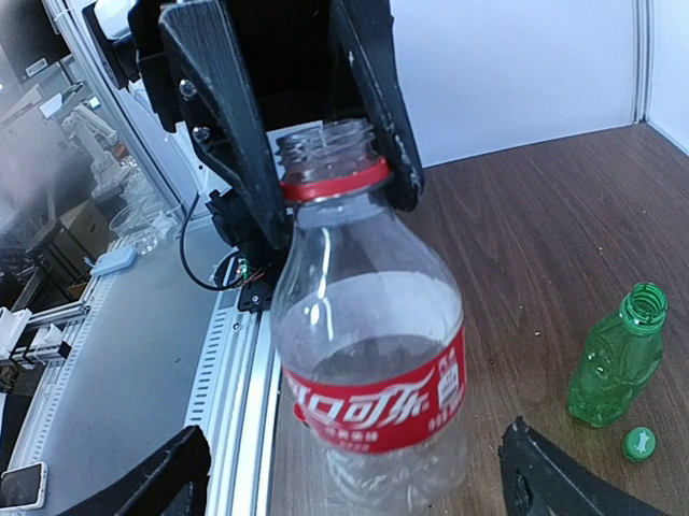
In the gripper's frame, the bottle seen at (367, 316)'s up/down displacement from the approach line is 3.7 cm up.
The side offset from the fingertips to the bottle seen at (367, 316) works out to 0.3 cm right.
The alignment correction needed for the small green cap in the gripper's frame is 24.5 cm right and 14.4 cm down.
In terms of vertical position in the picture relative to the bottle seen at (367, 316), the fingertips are further down.
